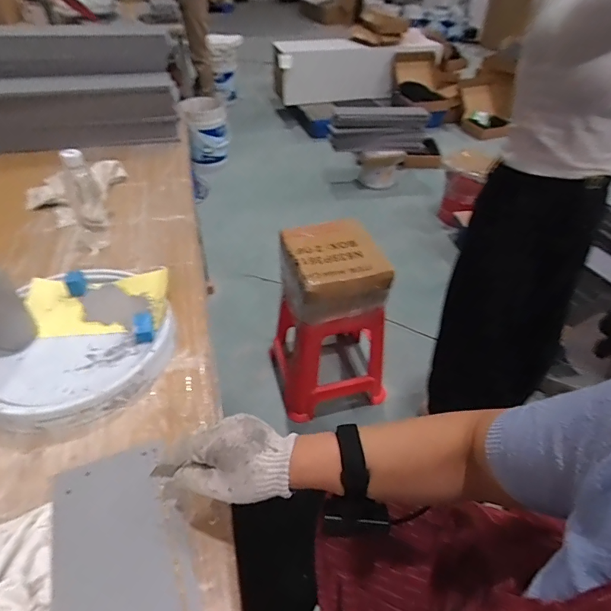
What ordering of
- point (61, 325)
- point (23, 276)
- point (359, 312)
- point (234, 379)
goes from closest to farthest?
point (61, 325), point (23, 276), point (359, 312), point (234, 379)

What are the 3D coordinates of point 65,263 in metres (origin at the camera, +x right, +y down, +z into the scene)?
(-0.465, -0.081, 0.811)

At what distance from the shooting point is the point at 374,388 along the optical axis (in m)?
1.459

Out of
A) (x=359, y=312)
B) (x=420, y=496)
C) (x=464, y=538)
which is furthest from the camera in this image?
(x=359, y=312)

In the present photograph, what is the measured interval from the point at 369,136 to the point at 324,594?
251.3 cm

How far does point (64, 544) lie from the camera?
45.9 centimetres

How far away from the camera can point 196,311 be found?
71.0cm

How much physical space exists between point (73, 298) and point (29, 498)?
1.078ft

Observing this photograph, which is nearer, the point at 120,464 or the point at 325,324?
the point at 120,464

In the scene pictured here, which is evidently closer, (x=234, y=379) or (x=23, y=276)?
(x=23, y=276)

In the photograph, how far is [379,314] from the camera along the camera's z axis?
125.5 centimetres

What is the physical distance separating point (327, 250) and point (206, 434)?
0.854m

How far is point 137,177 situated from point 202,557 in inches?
38.97

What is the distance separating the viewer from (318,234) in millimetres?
1257

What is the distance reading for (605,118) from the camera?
0.786 m

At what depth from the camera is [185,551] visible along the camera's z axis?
0.439 m

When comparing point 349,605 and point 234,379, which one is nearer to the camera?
point 349,605

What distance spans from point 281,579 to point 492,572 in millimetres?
418

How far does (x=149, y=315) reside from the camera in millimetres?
653

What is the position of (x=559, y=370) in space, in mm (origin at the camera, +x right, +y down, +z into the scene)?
(922, 236, 1517)

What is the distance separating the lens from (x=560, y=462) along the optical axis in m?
0.284

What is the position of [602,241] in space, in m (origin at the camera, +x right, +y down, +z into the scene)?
(1.065, -0.231, 1.498)

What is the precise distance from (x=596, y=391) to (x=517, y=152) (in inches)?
28.23
